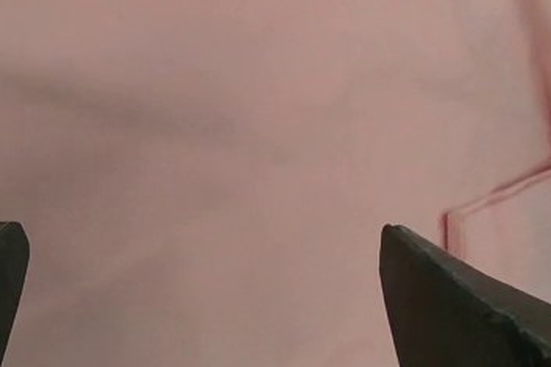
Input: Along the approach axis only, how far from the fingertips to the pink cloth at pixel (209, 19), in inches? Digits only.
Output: 4.7
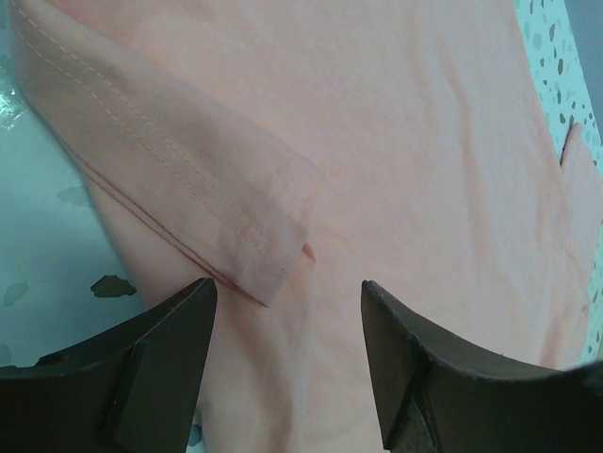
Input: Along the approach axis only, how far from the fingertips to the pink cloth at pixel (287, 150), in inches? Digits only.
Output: 2.7
